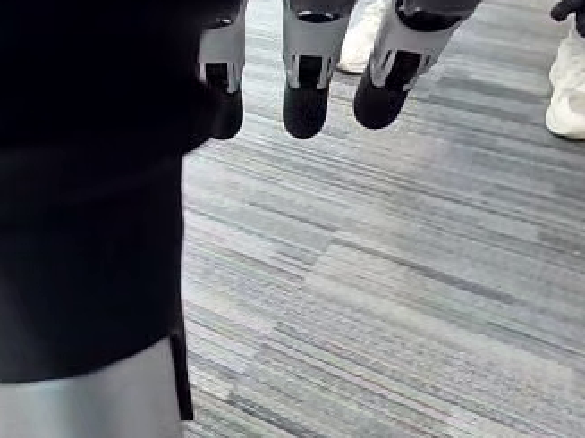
Estimate the camera's range to point column 435, row 433. Answer in a sentence.

The distance between the lens and point column 435, row 433 is 57.1 cm.

Please tell me the depth of point column 194, row 281 as seen from the camera. Answer in a sentence.

As far as I can tell, point column 194, row 281 is 71.4 cm from the camera.

Along the viewing direction, how far away is point column 256, row 394? Answer in a sentence.

Point column 256, row 394 lies at roughly 59.5 cm from the camera.

Say the depth of point column 145, row 394. Answer in a sentence.

From the viewpoint of this photo, point column 145, row 394 is 6.1 cm away.

In this picture, how far from the camera is point column 319, row 152? Answer in a sentence.

The distance between the camera and point column 319, row 152 comes out to 92.2 cm.

